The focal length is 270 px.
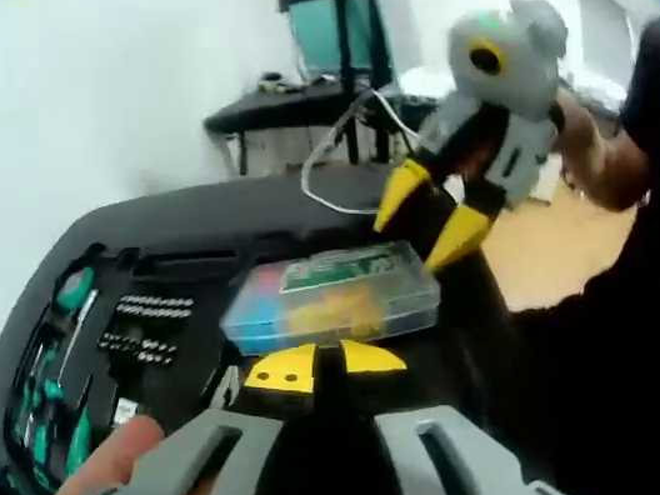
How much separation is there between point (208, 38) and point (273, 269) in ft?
3.93

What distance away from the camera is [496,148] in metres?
0.14

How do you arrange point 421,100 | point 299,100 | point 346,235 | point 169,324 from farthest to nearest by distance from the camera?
point 299,100 → point 421,100 → point 346,235 → point 169,324

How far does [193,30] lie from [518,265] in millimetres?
1777

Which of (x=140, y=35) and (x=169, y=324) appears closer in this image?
(x=169, y=324)

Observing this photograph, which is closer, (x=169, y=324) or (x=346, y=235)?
(x=169, y=324)

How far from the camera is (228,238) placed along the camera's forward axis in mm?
206

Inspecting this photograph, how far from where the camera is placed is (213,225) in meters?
0.26

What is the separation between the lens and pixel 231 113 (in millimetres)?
895

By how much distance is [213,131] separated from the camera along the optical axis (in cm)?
96.5

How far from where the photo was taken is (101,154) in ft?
1.46

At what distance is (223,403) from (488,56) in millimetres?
251

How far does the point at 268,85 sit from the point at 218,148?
17.28 inches

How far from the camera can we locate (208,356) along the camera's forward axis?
0.13 metres

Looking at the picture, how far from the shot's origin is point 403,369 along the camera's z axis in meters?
0.08

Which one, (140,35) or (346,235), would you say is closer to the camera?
(346,235)

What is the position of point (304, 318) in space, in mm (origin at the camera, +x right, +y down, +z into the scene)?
(-13, 36, 132)

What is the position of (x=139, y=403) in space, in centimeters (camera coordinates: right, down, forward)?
(-11.1, 9.6, 10.6)

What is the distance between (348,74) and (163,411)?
817 millimetres

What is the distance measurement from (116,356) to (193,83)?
1042mm

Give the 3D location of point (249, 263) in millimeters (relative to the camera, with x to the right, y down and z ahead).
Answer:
(-59, 12, 187)

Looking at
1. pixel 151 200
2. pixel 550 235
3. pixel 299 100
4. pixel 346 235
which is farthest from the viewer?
pixel 550 235

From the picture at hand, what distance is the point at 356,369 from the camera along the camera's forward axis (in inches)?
3.37
